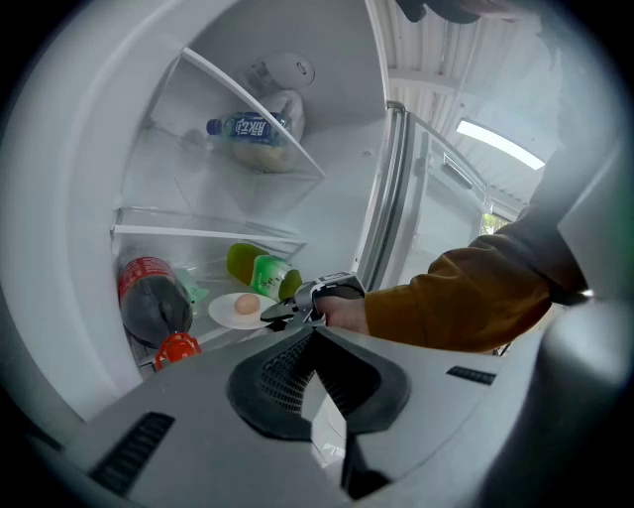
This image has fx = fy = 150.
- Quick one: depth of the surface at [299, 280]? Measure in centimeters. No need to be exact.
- ~40 cm
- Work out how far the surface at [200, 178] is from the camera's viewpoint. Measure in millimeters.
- ~341 mm
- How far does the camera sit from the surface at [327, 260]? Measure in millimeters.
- ~419 mm
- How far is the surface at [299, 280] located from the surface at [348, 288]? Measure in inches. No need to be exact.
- ~8 in
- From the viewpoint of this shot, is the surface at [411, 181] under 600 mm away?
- Yep
